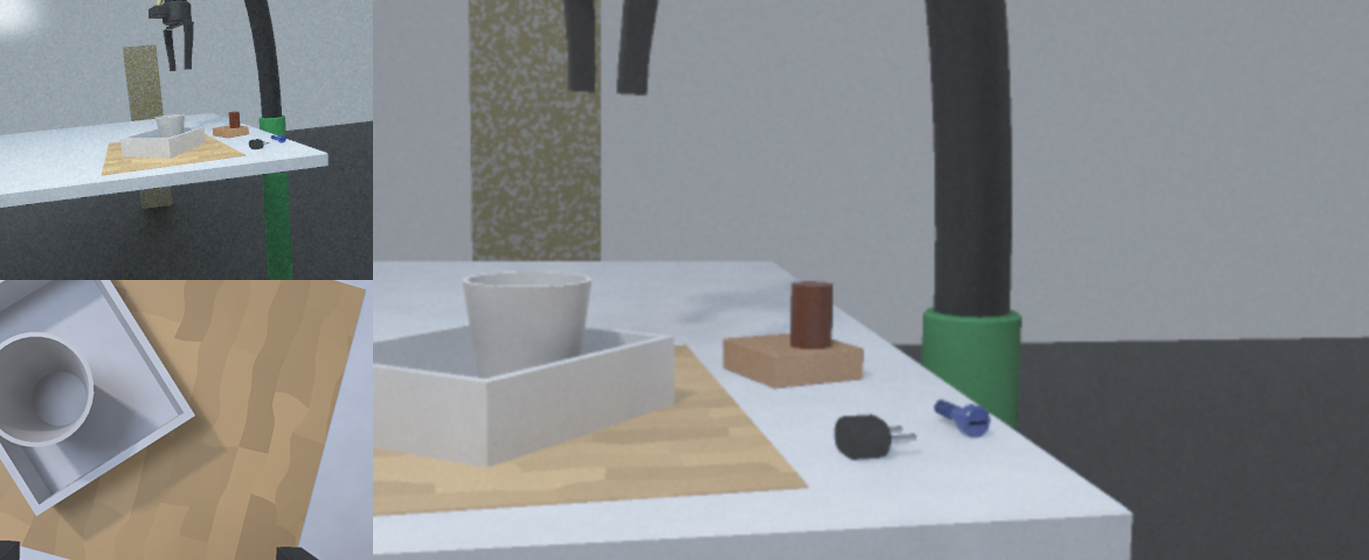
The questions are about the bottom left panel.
1. Give me the depth of the cup at (x=35, y=389). (in m)
The range from the camera to the cup at (x=35, y=389) is 0.316 metres.
2. Could you estimate how far the point at (x=222, y=377) is from the camera? (in m)
Measured from the camera, the point at (x=222, y=377) is 0.345 metres away.
3. What is the depth value of the point at (x=201, y=402)? (in m)
The point at (x=201, y=402) has a depth from the camera of 0.342 metres.
